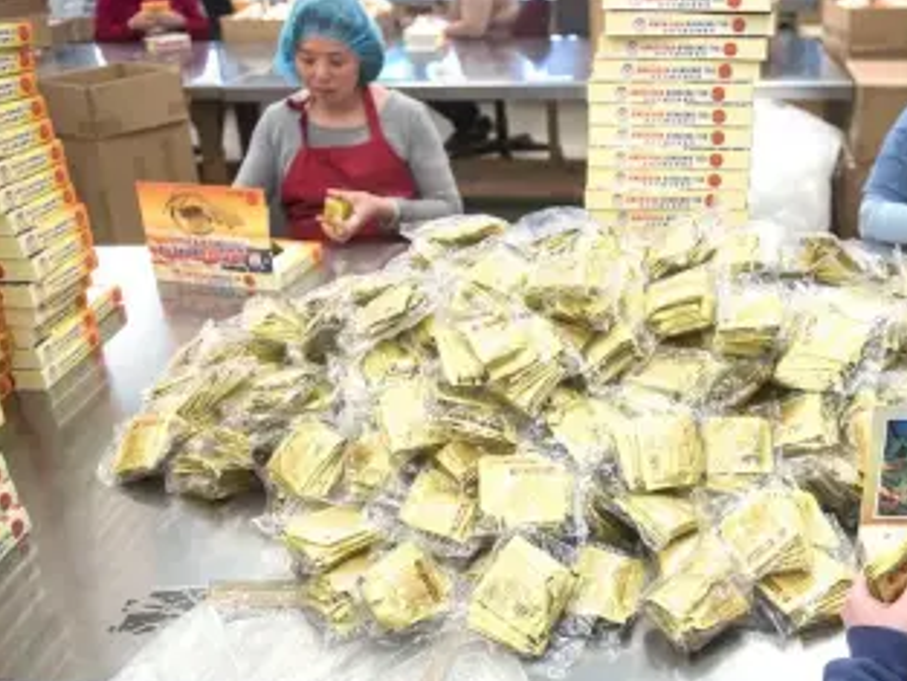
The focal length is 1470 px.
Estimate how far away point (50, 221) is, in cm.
186.8
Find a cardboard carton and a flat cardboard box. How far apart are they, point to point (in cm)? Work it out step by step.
Cardboard carton: at (114, 99), depth ~ 318.4 cm
Flat cardboard box: at (685, 47), depth ~ 210.4 cm
Offset across the image ~ 121.4 cm
Depth offset = 318.4 - 210.4 = 108.0 cm
Total distance = sqrt(offset across the image**2 + depth offset**2) = sqrt(121.4**2 + 108.0**2) = 162.5 cm
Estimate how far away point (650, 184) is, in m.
2.166
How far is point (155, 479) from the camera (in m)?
1.699
